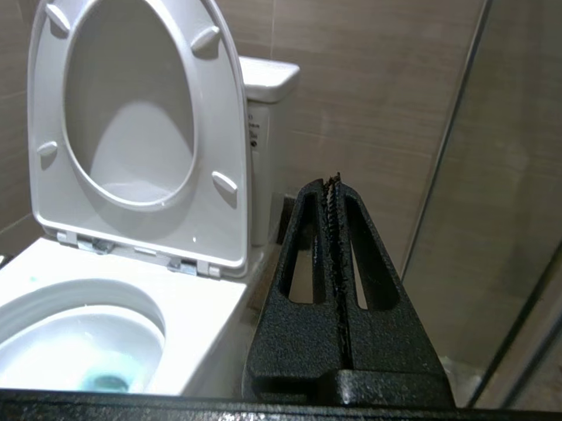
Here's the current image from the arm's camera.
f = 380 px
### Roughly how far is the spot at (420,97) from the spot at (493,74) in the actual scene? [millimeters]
Roughly 129 millimeters.

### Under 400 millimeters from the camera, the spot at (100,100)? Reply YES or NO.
NO

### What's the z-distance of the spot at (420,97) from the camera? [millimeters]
Estimated at 730 millimeters.

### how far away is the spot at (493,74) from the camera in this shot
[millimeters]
Roughly 671 millimeters from the viewpoint.

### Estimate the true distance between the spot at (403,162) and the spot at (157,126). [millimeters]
498 millimeters

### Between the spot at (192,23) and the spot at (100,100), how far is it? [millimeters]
~205 millimeters

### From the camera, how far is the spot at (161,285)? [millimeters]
Approximately 635 millimeters.

